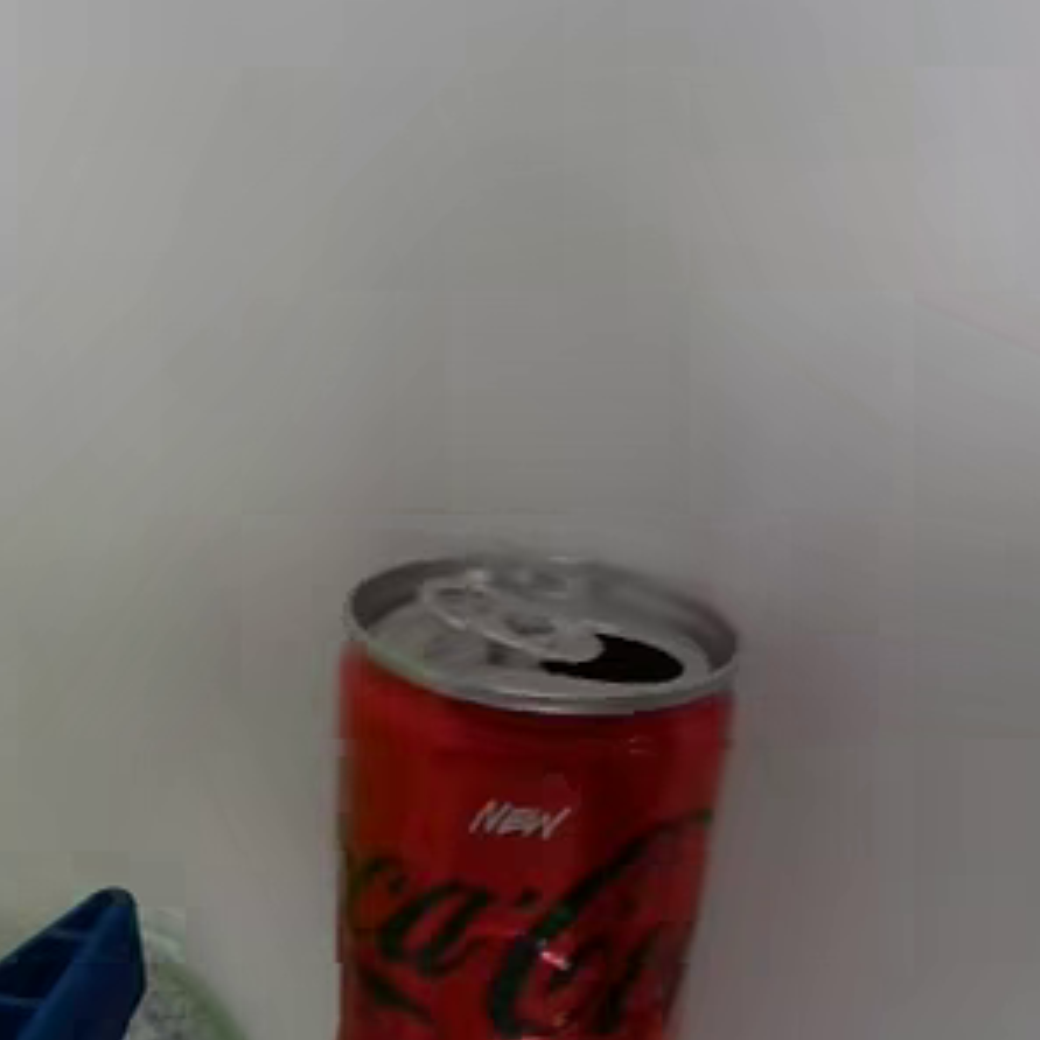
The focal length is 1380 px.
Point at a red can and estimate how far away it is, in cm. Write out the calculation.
Position in the image: (527, 950)
Edges: (339, 947), (681, 979)
Span in the image = √((681 − 339)² + (979 − 947)²) = 343 px
True span ≈ 4.5 cm
Depth = focal length × true span / span in the image = 1380 × 4.5 / 343 = 18.1 cm
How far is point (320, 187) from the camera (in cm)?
20.8
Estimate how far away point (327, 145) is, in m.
0.206
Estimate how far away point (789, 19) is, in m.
0.182
